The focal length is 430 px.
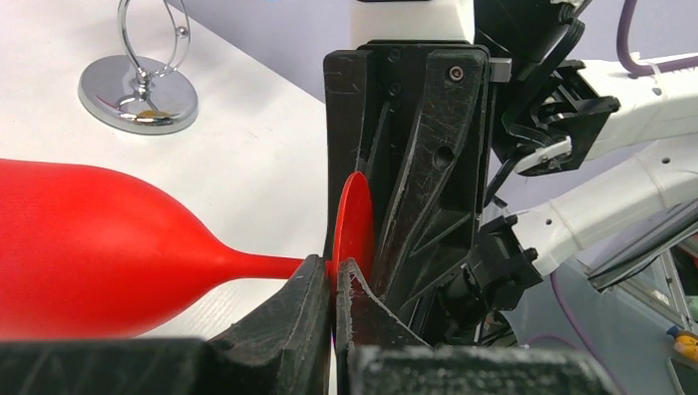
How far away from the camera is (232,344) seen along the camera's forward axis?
2.85 inches

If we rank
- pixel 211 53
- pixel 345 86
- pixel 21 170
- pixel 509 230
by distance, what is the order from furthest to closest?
pixel 211 53
pixel 509 230
pixel 345 86
pixel 21 170

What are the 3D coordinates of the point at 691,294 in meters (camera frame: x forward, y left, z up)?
(1.272, -1.027, -0.292)

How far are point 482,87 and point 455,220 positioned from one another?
62 millimetres

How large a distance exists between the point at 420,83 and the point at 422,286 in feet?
0.303

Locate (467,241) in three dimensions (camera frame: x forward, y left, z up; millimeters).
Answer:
(211, -58, -22)

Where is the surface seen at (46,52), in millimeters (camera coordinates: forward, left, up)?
(579, 404, 193)

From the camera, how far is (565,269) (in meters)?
0.759

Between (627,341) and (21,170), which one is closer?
(21,170)

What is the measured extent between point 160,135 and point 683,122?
1.815ft

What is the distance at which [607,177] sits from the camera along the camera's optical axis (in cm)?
44.4

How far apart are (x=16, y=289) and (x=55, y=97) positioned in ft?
1.616

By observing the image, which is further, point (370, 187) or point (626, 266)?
point (626, 266)

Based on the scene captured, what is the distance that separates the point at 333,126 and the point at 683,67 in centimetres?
29.2

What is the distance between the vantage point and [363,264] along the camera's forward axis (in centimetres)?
17.1

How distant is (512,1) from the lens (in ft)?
0.760

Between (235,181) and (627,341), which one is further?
(627,341)

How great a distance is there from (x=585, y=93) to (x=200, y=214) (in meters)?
0.405

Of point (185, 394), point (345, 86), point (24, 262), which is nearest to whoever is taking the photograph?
point (185, 394)

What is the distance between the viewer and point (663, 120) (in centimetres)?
32.0

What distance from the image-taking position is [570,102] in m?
0.292

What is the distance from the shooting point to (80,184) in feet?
0.520

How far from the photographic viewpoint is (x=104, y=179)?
164mm
